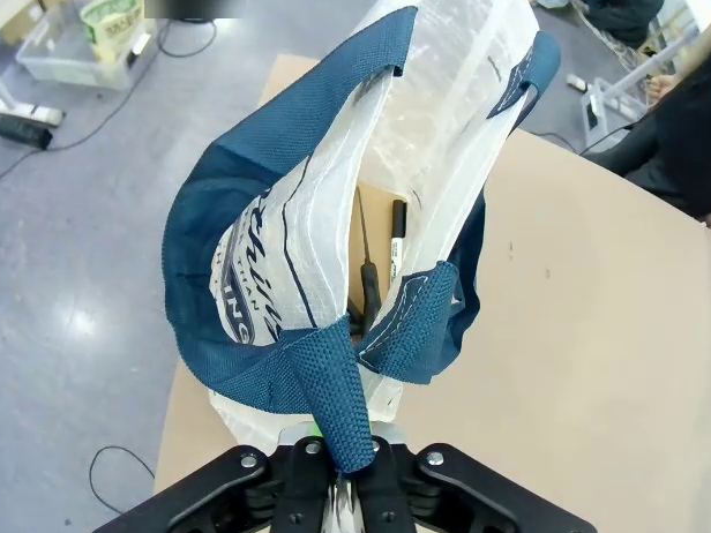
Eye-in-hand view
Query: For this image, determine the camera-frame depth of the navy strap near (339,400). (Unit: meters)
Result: Roughly 0.100 m from the viewpoint.
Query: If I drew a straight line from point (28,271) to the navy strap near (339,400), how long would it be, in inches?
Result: It's about 63.4 in.
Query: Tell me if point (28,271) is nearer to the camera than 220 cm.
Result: yes
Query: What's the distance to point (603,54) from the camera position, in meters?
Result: It's 2.233 m away.
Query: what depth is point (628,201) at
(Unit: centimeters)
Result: It's roughly 54.4 cm from the lens.
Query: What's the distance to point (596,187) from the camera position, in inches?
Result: 21.1 in from the camera.
